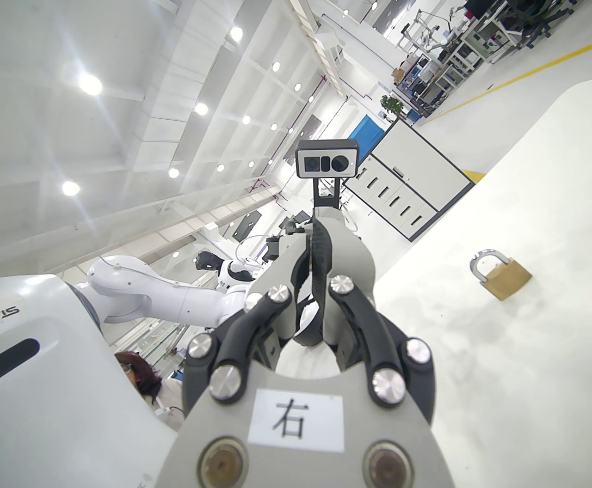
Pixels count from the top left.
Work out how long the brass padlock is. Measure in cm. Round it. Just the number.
6

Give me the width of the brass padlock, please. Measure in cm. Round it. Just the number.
4

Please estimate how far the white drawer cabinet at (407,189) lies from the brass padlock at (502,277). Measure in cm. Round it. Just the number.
193

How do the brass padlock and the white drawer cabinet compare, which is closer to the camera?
brass padlock

